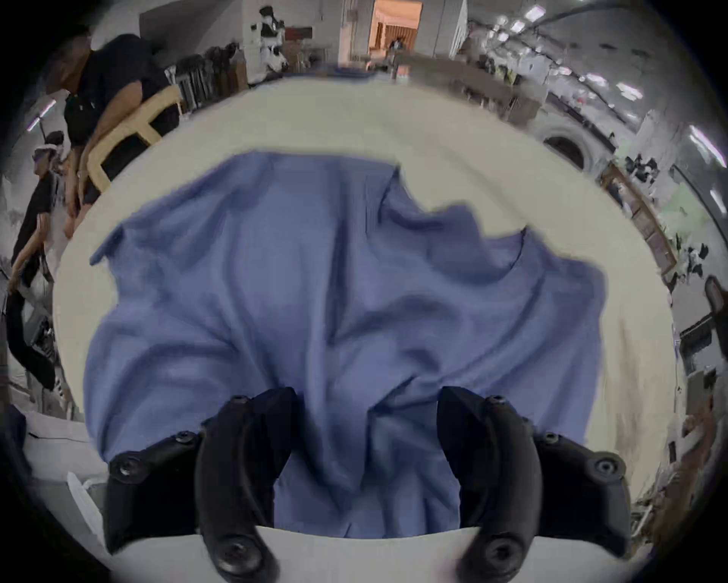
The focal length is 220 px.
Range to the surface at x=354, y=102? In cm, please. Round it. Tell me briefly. Seen from the camera, the surface at x=354, y=102 lies at a depth of 31 cm.
